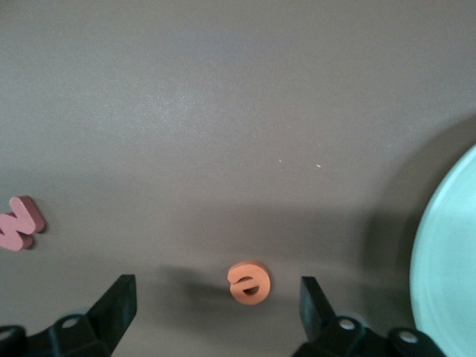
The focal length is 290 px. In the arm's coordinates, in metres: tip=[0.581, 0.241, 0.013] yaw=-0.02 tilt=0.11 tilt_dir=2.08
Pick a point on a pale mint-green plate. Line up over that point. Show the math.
Pale mint-green plate: pixel (443, 256)
Spot straight below the gripper: (224, 273)
Offset right in the image ≈ 0.130 m
Offset up in the image ≈ 0.014 m
Image right, in the arm's axes = (cos(yaw), sin(yaw)) = (cos(-0.02), sin(-0.02)) = (1.000, -0.020)
Image up, in the arm's axes = (-sin(yaw), cos(yaw)) = (0.020, 1.000)
Move = offset right × image right + offset up × image up = 0.130 × (1.000, -0.020) + 0.014 × (0.020, 1.000) = (0.130, 0.011) m
New position = tip + move = (0.581, 0.241) + (0.130, 0.011) = (0.711, 0.252) m
Distance to move = √(0.130² + 0.011²) = 0.130 m
Lined up before the move (within 0.02 m)? 0.130 ≥ 0.02, so no
